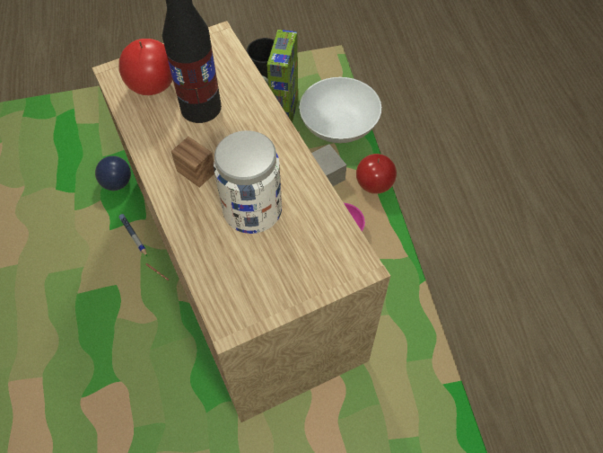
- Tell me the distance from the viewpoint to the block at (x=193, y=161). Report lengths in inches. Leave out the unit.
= 31.4
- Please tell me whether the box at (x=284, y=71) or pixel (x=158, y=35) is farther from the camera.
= pixel (x=158, y=35)
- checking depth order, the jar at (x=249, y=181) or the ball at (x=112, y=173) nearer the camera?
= jar
